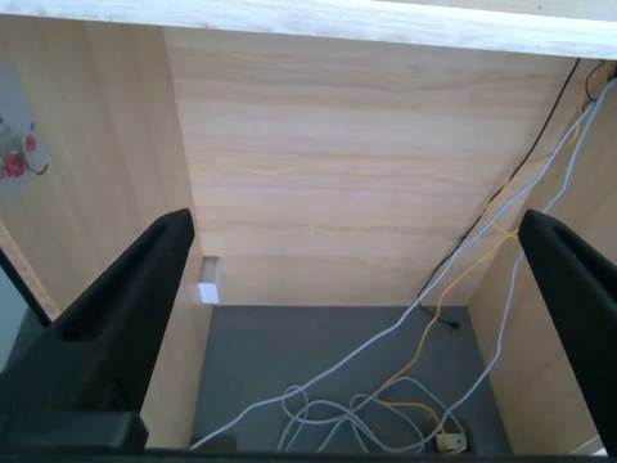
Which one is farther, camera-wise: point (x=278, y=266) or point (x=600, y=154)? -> The more distant is point (x=278, y=266).
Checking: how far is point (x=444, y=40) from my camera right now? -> Around 212 millimetres.
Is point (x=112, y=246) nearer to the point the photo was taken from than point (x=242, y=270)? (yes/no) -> Yes
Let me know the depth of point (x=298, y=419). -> Its depth is about 1007 millimetres.
